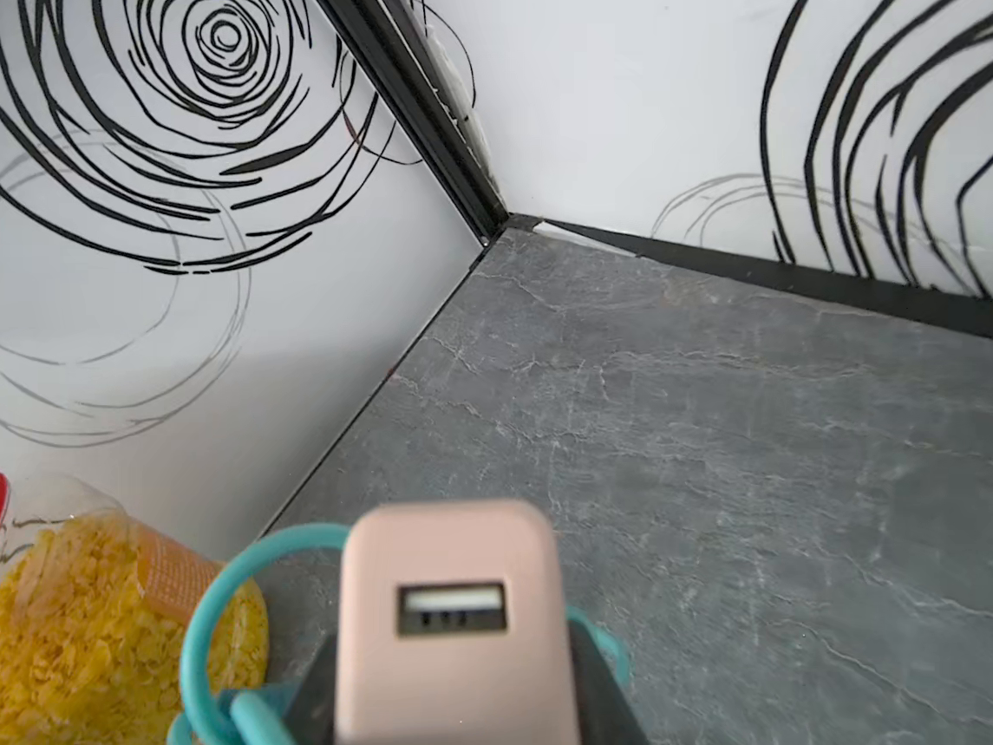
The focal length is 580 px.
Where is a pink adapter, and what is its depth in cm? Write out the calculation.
Pixel: (449, 611)
Edge pixels: (336, 670), (572, 670)
Span in the image = 572 - 336 = 236 px
Physical span ~ 2.7 cm
Distance = focal length * physical span / span in the image = 580 * 2.7 / 236 = 6.6 cm
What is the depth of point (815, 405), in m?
0.286
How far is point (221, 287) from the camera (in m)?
0.460
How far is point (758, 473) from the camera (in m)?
0.281
